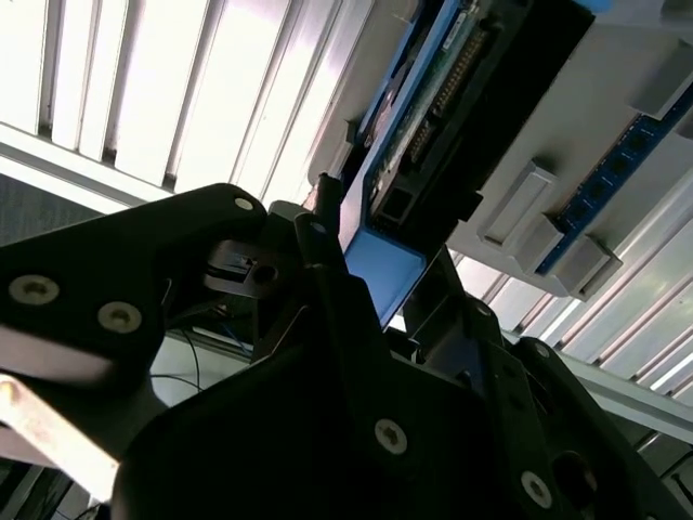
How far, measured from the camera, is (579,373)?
35.3 cm

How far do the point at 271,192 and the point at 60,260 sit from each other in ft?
0.705

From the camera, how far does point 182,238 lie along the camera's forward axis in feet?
0.287

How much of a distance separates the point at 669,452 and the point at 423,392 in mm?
1844

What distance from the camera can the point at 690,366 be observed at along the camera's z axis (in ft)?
1.126

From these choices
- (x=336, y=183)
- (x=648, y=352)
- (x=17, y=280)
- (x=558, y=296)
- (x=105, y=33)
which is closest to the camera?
(x=17, y=280)

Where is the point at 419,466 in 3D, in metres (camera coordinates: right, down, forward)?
(0.011, 0.031, 0.062)

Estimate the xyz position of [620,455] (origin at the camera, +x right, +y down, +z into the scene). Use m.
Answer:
(0.056, 0.040, 0.087)

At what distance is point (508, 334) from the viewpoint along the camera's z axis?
332 millimetres

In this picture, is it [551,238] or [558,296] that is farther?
[558,296]

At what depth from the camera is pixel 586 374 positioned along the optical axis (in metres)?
0.353

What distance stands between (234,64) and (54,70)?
0.106m

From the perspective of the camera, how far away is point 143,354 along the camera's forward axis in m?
0.064

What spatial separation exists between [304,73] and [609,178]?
0.596ft

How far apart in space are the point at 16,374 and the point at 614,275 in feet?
1.112

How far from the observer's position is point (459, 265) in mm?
303

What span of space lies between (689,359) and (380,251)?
0.355 metres

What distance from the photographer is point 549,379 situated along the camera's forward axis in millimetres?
106

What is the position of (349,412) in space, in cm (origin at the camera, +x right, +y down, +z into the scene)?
(0.1, 2.3, 6.4)

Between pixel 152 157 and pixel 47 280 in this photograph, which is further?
pixel 152 157

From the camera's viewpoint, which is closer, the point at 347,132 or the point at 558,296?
the point at 347,132

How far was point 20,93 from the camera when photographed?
25.2 centimetres

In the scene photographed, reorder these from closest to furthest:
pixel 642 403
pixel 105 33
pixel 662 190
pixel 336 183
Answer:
1. pixel 336 183
2. pixel 105 33
3. pixel 662 190
4. pixel 642 403
